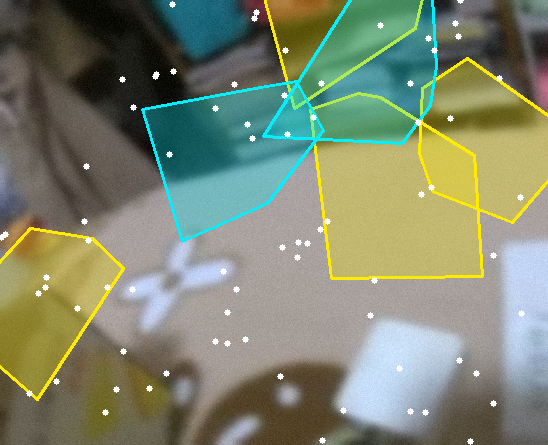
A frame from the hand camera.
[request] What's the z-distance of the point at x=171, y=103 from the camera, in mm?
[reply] 1154 mm.
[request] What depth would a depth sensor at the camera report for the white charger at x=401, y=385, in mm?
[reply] 188 mm.
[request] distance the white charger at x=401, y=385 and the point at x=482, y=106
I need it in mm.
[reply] 877 mm.
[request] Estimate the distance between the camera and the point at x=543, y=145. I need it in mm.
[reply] 290 mm.
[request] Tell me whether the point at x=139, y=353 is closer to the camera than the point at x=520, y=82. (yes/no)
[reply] Yes.
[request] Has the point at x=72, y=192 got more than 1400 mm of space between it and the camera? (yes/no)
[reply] No.
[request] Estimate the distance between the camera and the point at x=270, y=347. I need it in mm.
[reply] 260 mm.
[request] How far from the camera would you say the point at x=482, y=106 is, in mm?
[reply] 915 mm.
